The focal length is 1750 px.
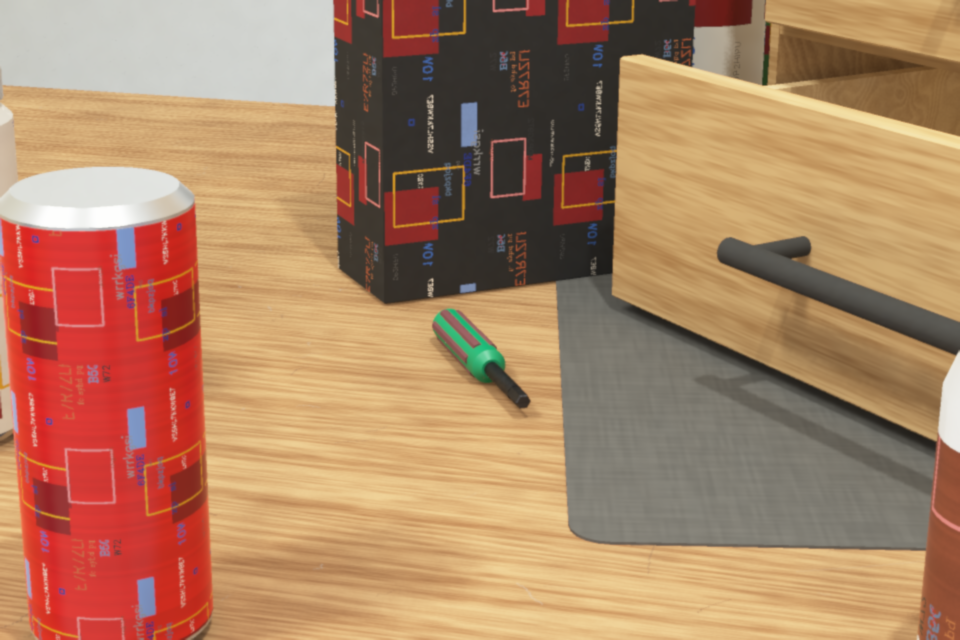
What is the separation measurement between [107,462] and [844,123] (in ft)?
1.035

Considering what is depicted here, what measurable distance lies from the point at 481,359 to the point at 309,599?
0.626 feet

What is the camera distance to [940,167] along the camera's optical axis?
24.10 inches

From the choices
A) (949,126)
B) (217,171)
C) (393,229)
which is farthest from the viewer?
(217,171)

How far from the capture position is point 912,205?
0.627 m

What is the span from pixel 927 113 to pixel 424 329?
278 millimetres

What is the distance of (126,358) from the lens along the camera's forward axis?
18.28 inches

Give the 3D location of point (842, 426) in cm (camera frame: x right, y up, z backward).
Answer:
(13.8, -4.1, -66.8)

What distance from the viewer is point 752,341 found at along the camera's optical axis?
28.18 inches

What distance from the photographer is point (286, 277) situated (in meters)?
0.845

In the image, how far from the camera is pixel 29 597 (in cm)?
50.0

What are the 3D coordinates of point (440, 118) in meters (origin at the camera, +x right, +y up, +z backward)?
(-0.018, 0.091, -0.787)

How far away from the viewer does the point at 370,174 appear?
2.616ft

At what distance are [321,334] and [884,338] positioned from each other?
24.9cm

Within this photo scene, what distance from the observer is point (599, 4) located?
2.639ft

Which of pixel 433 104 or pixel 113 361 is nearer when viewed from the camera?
pixel 113 361

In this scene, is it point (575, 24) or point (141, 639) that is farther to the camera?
point (575, 24)
